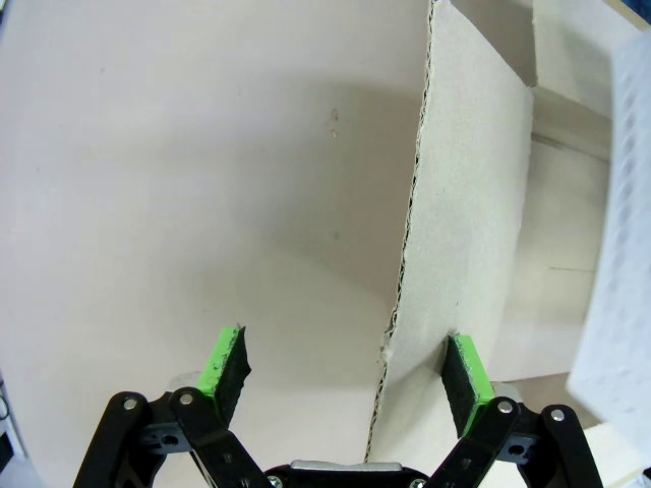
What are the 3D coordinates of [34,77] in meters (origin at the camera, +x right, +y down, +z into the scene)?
(-0.252, -0.148, 0.221)

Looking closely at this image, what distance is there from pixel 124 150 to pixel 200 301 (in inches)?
5.23

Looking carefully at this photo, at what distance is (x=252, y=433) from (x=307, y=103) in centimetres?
28.7

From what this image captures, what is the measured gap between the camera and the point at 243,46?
0.248 m

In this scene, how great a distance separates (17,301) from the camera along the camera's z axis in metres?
0.251

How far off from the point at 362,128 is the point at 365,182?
42 millimetres

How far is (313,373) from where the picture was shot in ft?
0.993

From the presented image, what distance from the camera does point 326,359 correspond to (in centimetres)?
30.2

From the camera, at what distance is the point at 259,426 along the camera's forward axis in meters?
0.305

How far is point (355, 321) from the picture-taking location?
299 millimetres

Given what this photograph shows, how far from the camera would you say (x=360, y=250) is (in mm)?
289

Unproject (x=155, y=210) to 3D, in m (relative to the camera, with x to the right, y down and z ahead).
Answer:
(-0.130, -0.029, 0.260)

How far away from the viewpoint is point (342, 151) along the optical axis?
27.3 centimetres

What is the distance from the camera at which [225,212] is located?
269mm

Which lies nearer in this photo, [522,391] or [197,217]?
[197,217]

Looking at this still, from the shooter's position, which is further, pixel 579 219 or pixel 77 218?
pixel 579 219

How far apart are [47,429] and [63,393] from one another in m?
0.066

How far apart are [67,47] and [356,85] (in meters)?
0.249

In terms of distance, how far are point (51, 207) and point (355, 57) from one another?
276 millimetres

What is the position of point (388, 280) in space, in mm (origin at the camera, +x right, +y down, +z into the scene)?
(51, 25, 297)
